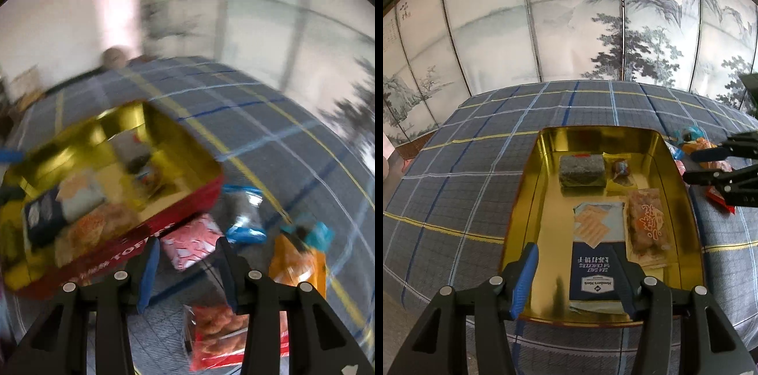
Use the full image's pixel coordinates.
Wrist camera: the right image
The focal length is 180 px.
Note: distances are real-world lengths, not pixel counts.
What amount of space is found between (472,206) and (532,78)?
100.5cm

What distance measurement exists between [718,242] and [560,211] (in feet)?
0.698

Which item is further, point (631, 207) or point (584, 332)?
point (631, 207)

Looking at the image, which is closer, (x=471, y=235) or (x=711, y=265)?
(x=711, y=265)

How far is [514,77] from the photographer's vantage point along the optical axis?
0.918 m

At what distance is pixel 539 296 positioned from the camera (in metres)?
0.151

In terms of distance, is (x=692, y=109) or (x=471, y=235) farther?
(x=692, y=109)

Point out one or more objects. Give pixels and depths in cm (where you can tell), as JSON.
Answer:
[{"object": "blue cracker box", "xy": [596, 251], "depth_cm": 16.2}, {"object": "painted folding screen", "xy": [576, 43]}, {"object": "gold tin", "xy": [532, 202], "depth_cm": 21.4}, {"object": "small yellow pack", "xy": [620, 173], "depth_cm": 21.5}, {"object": "dark seaweed pack", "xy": [580, 170], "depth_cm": 21.6}]

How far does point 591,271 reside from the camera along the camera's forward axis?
0.491 feet

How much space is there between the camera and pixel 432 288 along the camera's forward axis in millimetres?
153

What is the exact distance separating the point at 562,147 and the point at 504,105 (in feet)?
1.011

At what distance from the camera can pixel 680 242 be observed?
15.5 centimetres

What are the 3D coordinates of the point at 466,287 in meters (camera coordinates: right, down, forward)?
(-0.124, 0.115, 0.159)

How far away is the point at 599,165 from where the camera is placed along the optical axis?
219mm

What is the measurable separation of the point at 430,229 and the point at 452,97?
3.992 feet

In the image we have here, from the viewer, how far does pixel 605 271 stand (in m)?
0.147

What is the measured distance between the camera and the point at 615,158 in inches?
9.10

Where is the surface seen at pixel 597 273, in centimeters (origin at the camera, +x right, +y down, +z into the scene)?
(2.5, 7.9, 14.7)
